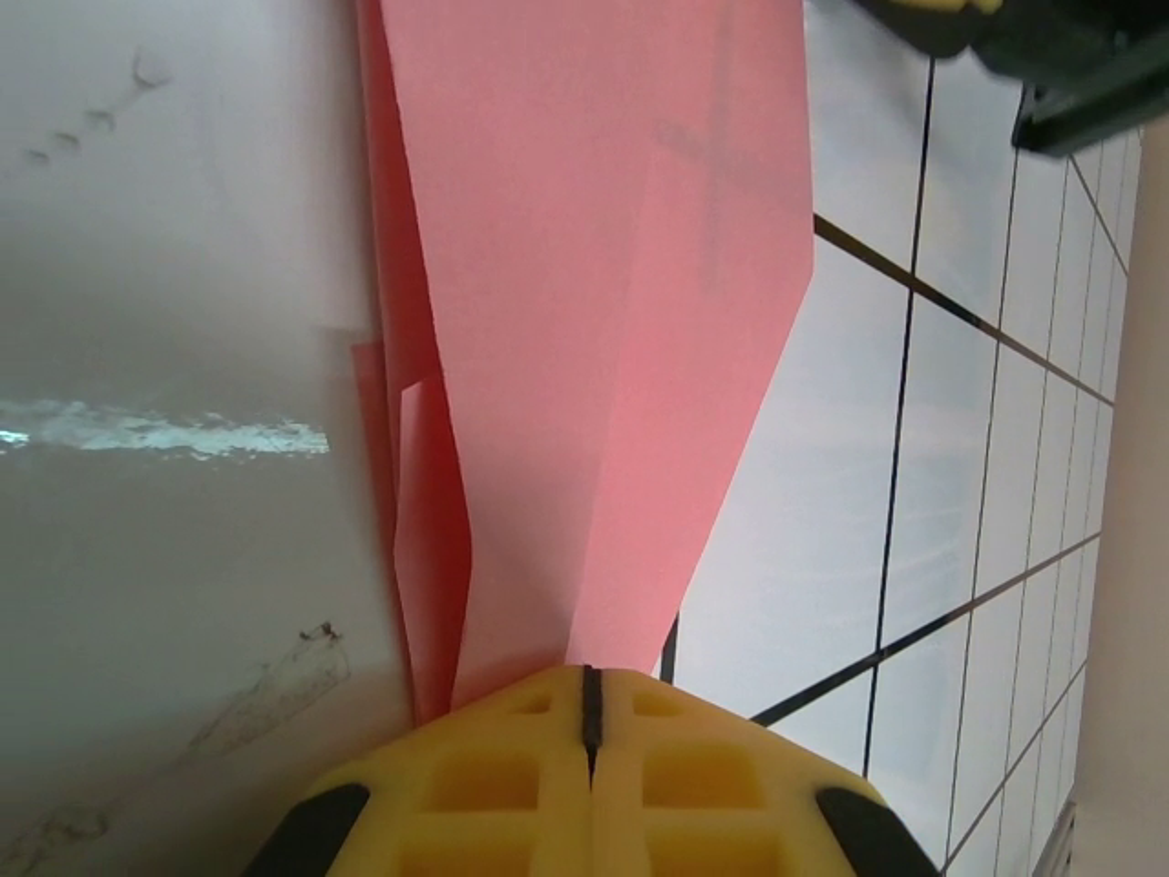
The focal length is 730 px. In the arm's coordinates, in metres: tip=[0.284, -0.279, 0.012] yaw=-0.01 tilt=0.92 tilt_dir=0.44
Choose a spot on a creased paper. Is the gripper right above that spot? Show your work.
Creased paper: at (605, 329)
Going straight down, the gripper lands at: (557, 692)
Gap right in the image: about 0.010 m
Gap up in the image: about 0.048 m
Image right, in the arm's axes = (cos(yaw), sin(yaw)) = (cos(-0.01), sin(-0.01)) = (1.000, -0.010)
Image up, in the arm's axes = (-sin(yaw), cos(yaw)) = (0.010, 1.000)
Move = gap right * image right + gap up * image up = 0.010 * (1.000, -0.010) + 0.048 * (0.010, 1.000) = (0.010, 0.048) m
Goal = tip + move = (0.284, -0.279) + (0.010, 0.048) = (0.294, -0.231) m
Distance to move = sqrt(0.010^2 + 0.048^2) = 0.049 m
Lined up (within 0.02 m)? 0.049 >= 0.02, so no
